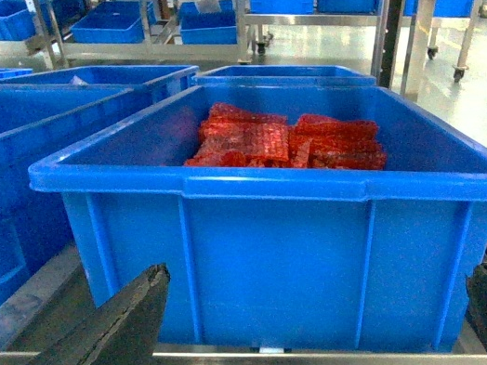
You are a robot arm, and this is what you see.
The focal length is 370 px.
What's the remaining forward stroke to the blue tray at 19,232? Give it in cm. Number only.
22.4
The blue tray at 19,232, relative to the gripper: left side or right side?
left
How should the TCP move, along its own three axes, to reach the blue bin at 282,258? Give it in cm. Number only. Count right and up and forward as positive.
-1.1, -11.4, 13.9
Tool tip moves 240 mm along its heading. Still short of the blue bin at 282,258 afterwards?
no
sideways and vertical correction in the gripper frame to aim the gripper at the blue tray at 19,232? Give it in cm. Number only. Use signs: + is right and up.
-28.2, -15.7
